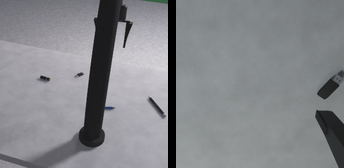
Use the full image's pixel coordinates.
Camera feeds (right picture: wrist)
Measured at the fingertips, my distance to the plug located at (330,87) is 27.6 centimetres.
